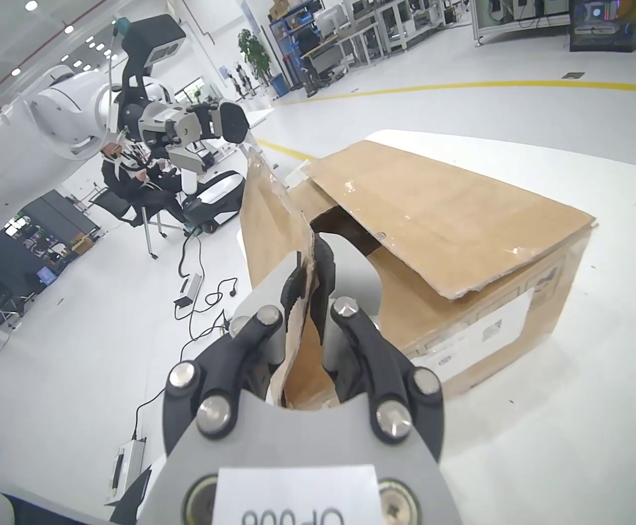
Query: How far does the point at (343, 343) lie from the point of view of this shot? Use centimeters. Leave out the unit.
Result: 8.2
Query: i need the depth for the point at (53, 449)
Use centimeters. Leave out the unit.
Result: 131.7
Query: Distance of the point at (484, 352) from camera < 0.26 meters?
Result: Yes
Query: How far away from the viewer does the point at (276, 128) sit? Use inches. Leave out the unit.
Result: 158.9
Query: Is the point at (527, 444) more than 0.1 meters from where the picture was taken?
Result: Yes
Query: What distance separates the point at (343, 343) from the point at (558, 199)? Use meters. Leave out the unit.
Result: 0.449
